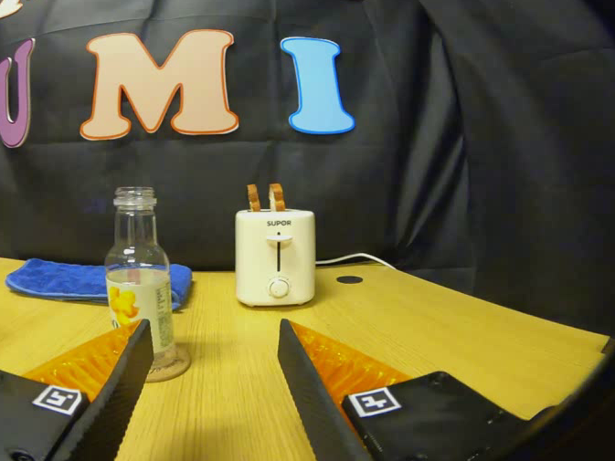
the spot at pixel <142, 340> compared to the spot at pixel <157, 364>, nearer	the spot at pixel <142, 340>
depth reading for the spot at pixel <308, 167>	0.65 m
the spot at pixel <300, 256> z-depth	0.43 m
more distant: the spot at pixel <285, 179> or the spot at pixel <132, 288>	the spot at pixel <285, 179>
